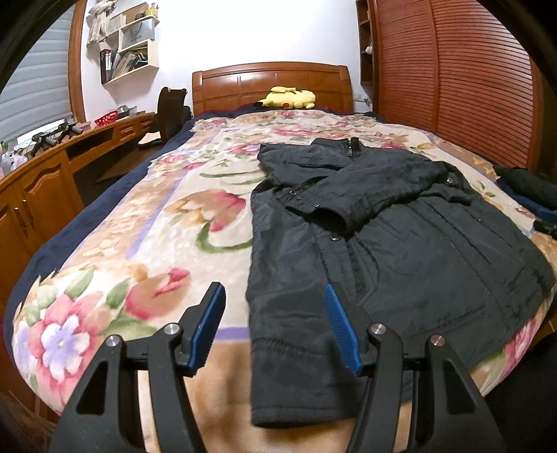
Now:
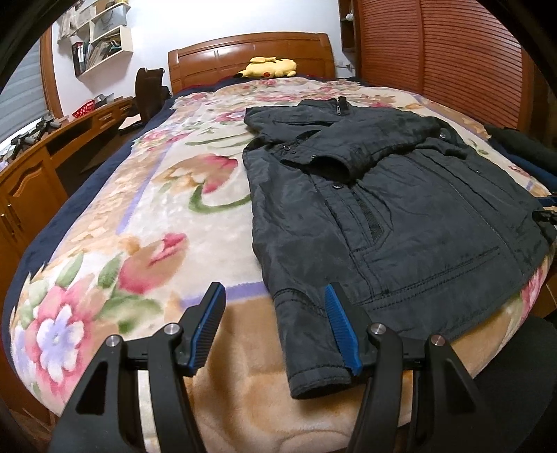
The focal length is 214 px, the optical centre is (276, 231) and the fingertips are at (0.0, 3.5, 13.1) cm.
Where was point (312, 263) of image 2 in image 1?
[293, 318]
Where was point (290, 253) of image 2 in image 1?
[276, 305]
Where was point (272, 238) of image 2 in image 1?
[262, 289]
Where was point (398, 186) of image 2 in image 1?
[392, 242]
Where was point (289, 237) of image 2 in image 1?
[277, 290]
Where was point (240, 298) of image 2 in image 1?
[227, 340]
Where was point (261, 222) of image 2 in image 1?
[255, 272]
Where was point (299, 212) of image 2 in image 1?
[292, 264]
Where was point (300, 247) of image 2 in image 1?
[286, 300]
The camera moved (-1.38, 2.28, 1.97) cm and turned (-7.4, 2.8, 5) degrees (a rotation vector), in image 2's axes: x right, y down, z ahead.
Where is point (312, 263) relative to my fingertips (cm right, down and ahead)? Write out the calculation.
Same point in image 1: (293, 318)
Lens distortion: small
With the camera's turn undone = (293, 318) rotated by (7.4, -2.8, -5) degrees = (288, 286)
Parallax in x = 288 − 312 = -24 px
Pixels from centre = 288 − 276 = 12 px
Depth = (focal length × move right − pixels from centre × move ahead) ÷ parallax = (214 × (-1.38) − 12 × 1.97) ÷ (-24) = (-295.32 − 23.64) ÷ (-24) = -318.96 ÷ (-24) = 13.3 cm
Right of the camera = (x − centre x) × depth ÷ focal length = (312 − 276) × 13.3 ÷ 214 = 2.2 cm
Down from the camera = (y − centre y) × depth ÷ focal length = (263 − 231) × 13.3 ÷ 214 = 2.0 cm
From the fingertips = (right, down, depth) − fingertips = (2.2, 2.0, 13.3) − (0.0, 3.5, 13.1) = (2.2, -1.5, 0.2) cm
If I closed now, would that point be between the fingertips? maybe
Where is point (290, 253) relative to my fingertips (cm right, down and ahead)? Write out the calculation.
Same point in image 1: (276, 305)
Lens distortion: too large to triangulate
Depth by eye ≈ 14.3 cm
Right of the camera = (x − centre x) × depth ÷ focal length = (290 − 276) × 14.3 ÷ 214 = 0.9 cm
Down from the camera = (y − centre y) × depth ÷ focal length = (253 − 231) × 14.3 ÷ 214 = 1.5 cm
From the fingertips = (right, down, depth) − fingertips = (0.9, 1.5, 14.3) − (0.0, 3.5, 13.1) = (0.9, -2.0, 1.2) cm
If I closed now, would that point be between the fingertips? no
